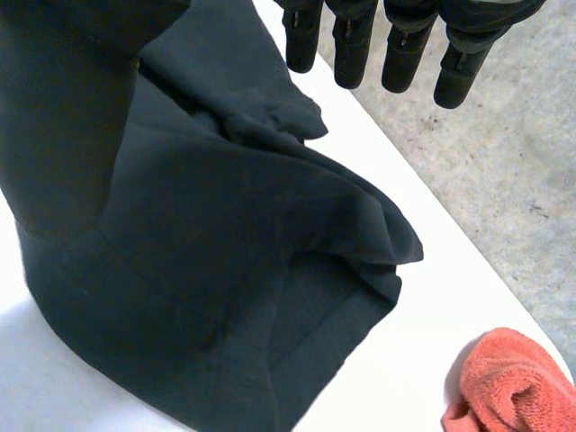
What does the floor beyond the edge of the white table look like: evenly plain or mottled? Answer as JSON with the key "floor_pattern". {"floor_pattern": "mottled"}
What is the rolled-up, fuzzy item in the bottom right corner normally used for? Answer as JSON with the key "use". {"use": "drying or wiping things"}
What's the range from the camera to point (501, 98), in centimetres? 52.8cm
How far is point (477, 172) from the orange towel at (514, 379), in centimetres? 39.8cm
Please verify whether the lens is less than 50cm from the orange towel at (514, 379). yep
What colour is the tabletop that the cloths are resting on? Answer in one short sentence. The tabletop is white.
